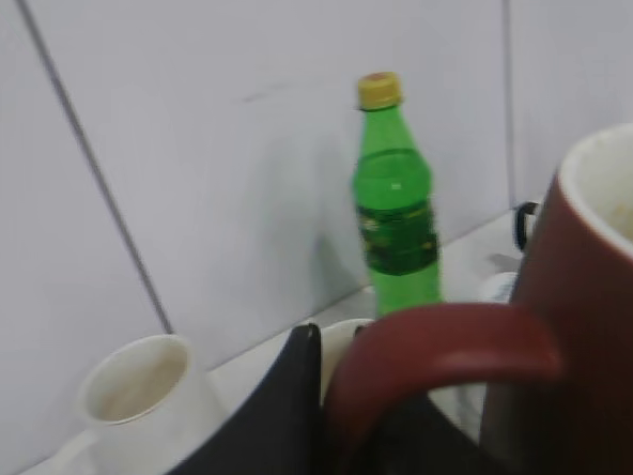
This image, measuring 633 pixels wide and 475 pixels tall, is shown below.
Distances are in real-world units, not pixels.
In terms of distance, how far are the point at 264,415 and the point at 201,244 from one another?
0.375 metres

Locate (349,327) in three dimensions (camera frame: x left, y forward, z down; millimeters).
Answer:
(-24, 385, 66)

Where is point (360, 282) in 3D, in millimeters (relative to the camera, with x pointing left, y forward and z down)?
(-46, 549, 47)

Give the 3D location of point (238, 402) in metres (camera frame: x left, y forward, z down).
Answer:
(0.066, 0.454, 0.140)

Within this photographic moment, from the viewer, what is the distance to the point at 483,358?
73 millimetres

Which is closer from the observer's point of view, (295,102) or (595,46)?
(295,102)

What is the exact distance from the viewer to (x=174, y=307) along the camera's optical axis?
0.455 meters

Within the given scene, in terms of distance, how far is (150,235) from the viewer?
0.420 m

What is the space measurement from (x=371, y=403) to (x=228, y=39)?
1.204ft

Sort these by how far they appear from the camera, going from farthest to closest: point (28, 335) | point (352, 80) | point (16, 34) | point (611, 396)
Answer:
point (352, 80) > point (28, 335) > point (16, 34) > point (611, 396)

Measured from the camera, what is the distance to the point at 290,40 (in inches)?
16.44

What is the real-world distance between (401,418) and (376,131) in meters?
0.305

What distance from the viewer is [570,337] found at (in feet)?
0.237

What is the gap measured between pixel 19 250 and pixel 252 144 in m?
0.187

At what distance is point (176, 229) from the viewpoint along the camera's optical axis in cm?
42.9

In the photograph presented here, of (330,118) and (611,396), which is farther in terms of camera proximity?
(330,118)

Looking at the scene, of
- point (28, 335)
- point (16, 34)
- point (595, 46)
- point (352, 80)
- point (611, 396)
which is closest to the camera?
point (611, 396)

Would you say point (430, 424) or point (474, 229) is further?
point (474, 229)

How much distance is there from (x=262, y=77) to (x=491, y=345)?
1.239 feet

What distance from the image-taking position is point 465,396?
282mm

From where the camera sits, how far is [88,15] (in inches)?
13.54

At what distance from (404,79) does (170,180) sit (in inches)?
9.21

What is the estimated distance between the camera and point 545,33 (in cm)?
55.3
